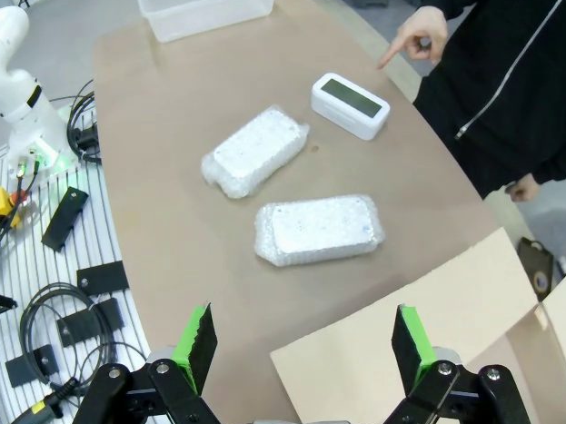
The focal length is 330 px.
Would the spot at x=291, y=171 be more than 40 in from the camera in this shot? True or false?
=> False
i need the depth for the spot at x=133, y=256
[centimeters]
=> 46.6 cm or so.
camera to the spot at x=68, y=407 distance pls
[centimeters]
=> Looks like 46.0 cm.
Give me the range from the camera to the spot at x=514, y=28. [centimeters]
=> Roughly 41.7 cm.
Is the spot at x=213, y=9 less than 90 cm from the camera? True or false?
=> True
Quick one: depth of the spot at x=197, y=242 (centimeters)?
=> I'd estimate 47.8 cm.
